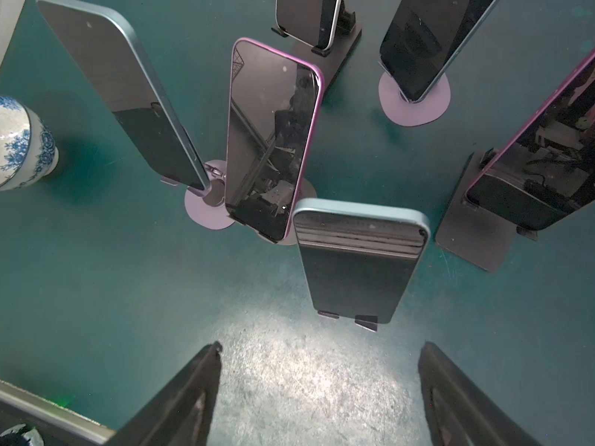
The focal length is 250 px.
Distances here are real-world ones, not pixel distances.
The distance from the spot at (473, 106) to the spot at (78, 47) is 37 cm.
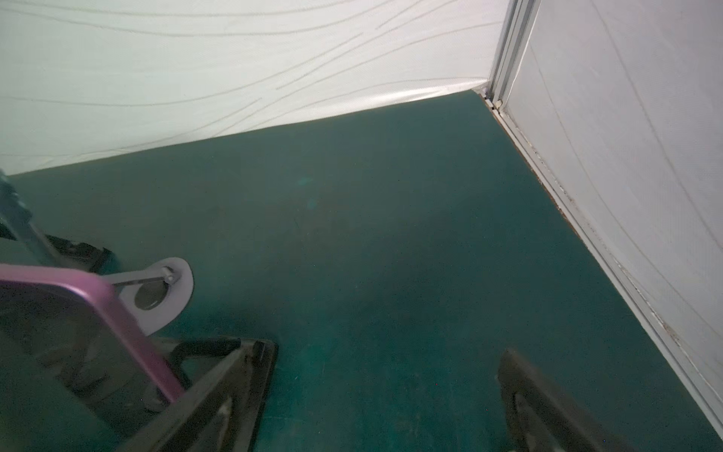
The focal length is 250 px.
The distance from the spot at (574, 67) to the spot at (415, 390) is 40 cm.
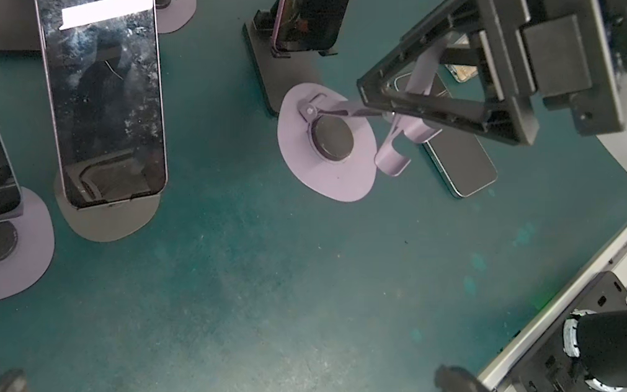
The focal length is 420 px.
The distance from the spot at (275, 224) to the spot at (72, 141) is 20 cm.
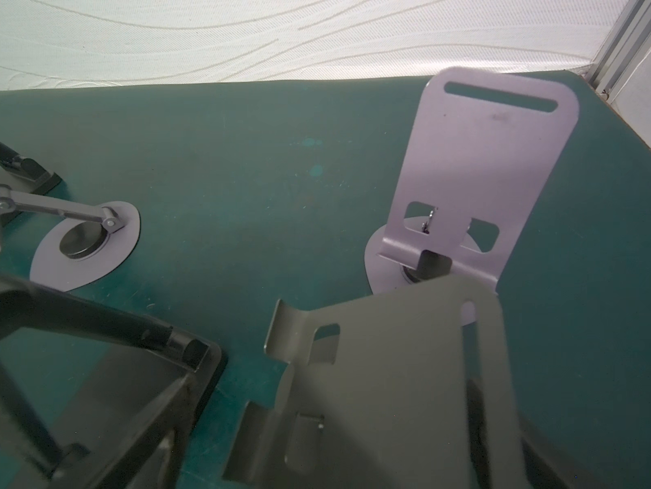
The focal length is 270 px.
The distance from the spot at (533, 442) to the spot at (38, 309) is 14 cm.
